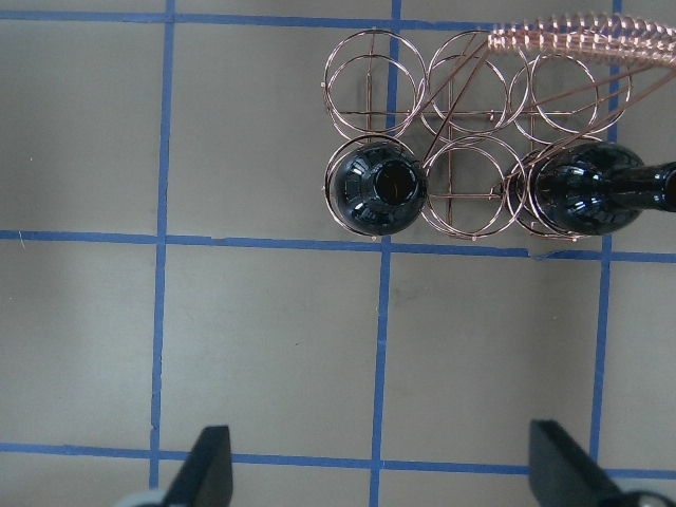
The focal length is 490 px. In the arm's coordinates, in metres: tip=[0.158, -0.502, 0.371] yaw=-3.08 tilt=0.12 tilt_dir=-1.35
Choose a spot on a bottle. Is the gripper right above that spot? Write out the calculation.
Bottle: pixel (593, 189)
Where the gripper would land: (359, 314)
Gap right in the image ≈ 0.166 m
Gap up in the image ≈ 0.104 m
Image right, in the arm's axes = (cos(yaw), sin(yaw)) = (cos(-3.08), sin(-3.08)) = (-0.998, -0.062)
Image up, in the arm's axes = (-sin(yaw), cos(yaw)) = (0.062, -0.998)
Move = gap right * image right + gap up * image up = 0.166 * (-0.998, -0.062) + 0.104 * (0.062, -0.998) = (-0.159, -0.114) m
Goal = tip + move = (0.158, -0.502) + (-0.159, -0.114) = (-0.001, -0.616) m
Distance to move = sqrt((-0.159)^2 + (-0.114)^2) = 0.196 m
Lined up (within 0.02 m)? 0.196 >= 0.02, so no
